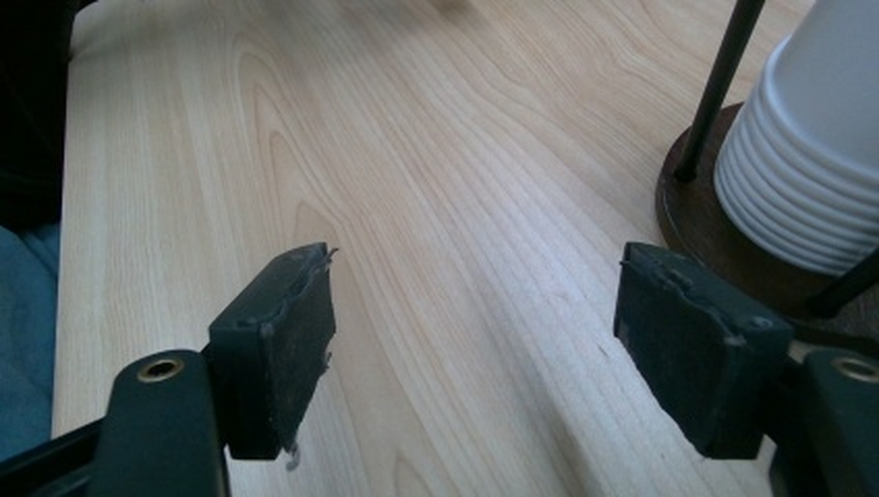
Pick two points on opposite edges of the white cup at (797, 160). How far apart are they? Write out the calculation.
True span: about 7.2 cm
Endpoints: (797, 30), (797, 264)
Span in pixels = 264 - 30 = 234 px
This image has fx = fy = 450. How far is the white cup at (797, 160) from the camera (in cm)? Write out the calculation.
Depth = focal length * true span / span in pixels = 450 * 7.2 / 234 = 13.8 cm
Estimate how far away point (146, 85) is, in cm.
30.2
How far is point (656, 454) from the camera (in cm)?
14.0
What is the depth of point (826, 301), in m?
0.14
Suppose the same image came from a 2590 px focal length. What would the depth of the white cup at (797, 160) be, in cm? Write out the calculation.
Depth = focal length * true span / span in pixels = 2590 * 7.2 / 234 = 79.7 cm
